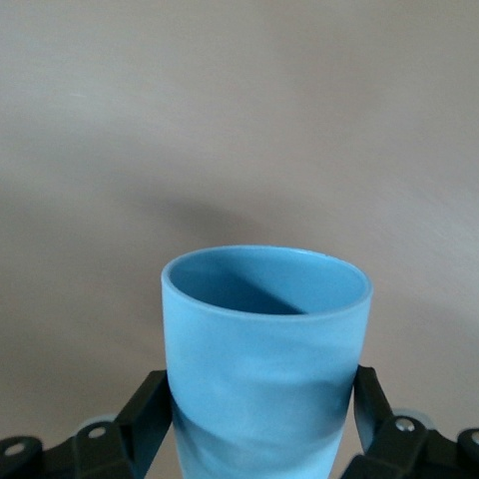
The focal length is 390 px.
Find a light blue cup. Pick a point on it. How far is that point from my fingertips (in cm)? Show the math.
Where the fingertips would meet: at (262, 381), depth ≈ 16.4 cm
Light blue cup: at (266, 321), depth ≈ 11.7 cm
Ahead = object depth - fingertip depth = 11.7 - 16.4 = -4.7 cm
Right of the fingertips ≈ 0.4 cm
Down from the fingertips ≈ -3.5 cm
Straight-line distance = sqrt(ahead^2 + right^2 + down^2) = sqrt((-4.7)^2 + 0.4^2 + (-3.5)^2) = 5.9 cm
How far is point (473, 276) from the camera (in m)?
0.323
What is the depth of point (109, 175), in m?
0.353
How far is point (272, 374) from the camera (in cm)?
12.3
